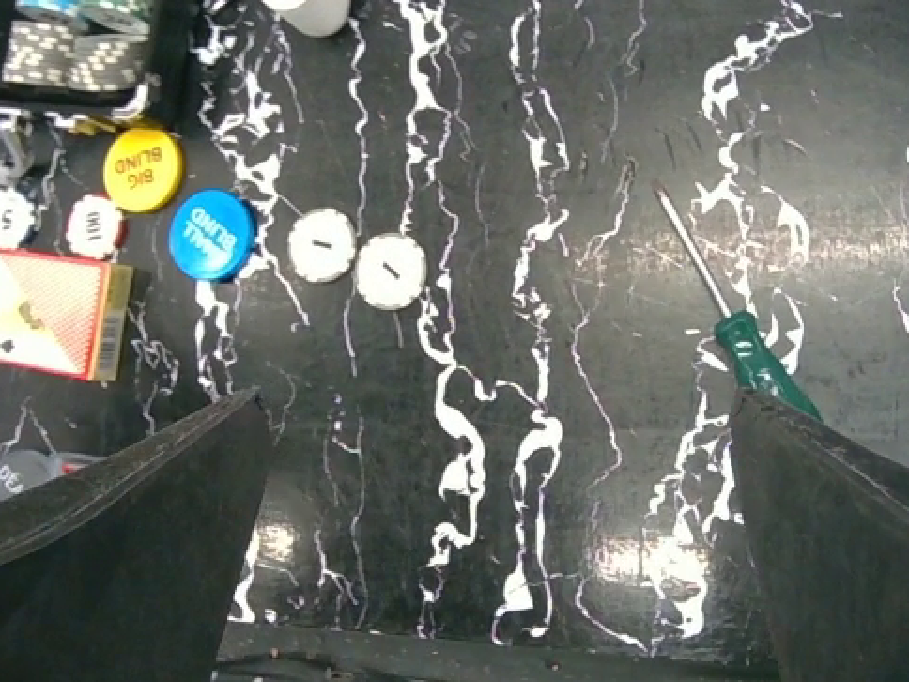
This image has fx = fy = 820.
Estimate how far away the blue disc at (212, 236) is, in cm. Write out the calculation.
True size ~ 5.0 cm
Edge pixels: (212, 190), (212, 280)
Size in the image = 280 - 190 = 90 px
Depth = focal length * true size / size in the image = 820 * 5.0 / 90 = 45.6 cm
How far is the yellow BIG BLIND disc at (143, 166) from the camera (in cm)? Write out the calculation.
True size ~ 4.7 cm
Edge pixels: (143, 130), (143, 211)
Size in the image = 211 - 130 = 81 px
Depth = focal length * true size / size in the image = 820 * 4.7 / 81 = 47.6 cm
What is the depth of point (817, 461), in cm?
10.7
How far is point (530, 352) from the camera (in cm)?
39.8
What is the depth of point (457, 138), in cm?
41.8
